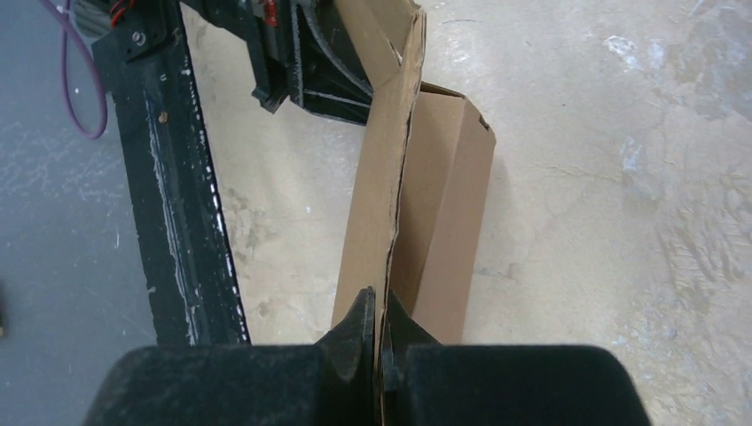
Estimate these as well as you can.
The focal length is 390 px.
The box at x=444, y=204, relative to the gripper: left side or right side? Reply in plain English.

To bring the tool in line with the box at x=444, y=204, nudge it right.

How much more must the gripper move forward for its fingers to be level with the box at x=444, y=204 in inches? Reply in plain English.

The remaining forward travel before the fingers are even with the box at x=444, y=204 is 2.2 inches.

